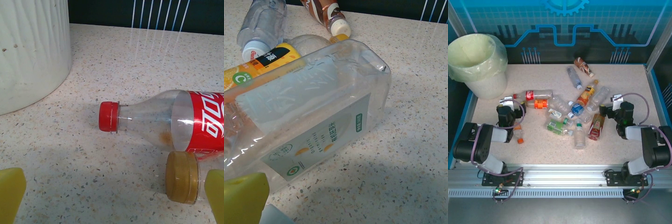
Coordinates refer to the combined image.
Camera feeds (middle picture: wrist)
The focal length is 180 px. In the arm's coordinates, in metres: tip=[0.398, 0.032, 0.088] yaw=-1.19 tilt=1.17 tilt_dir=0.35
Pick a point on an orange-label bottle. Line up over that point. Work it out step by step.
Orange-label bottle: pixel (247, 70)
Going straight down, the gripper lands at: (353, 215)
Offset right in the image ≈ -0.103 m
Offset up in the image ≈ 0.109 m
Image right, in the arm's axes = (cos(yaw), sin(yaw)) = (cos(-1.19), sin(-1.19)) = (0.372, -0.928)
Image up, in the arm's axes = (-sin(yaw), cos(yaw)) = (0.928, 0.372)
Move = offset right * image right + offset up * image up = -0.103 * (0.372, -0.928) + 0.109 * (0.928, 0.372) = (0.063, 0.136) m
Goal = tip + move = (0.398, 0.032) + (0.063, 0.136) = (0.461, 0.168) m
Distance to move = sqrt(0.063^2 + 0.136^2) = 0.150 m
Lined up to begin with (within 0.02 m)? 0.150 >= 0.02, so no
